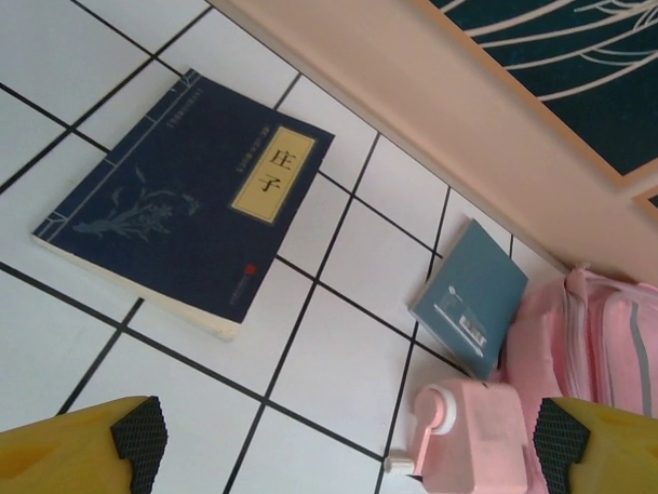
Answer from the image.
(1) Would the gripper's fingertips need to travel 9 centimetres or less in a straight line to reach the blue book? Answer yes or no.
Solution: No
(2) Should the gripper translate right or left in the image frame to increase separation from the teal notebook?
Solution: left
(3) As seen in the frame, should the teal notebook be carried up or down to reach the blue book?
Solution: up
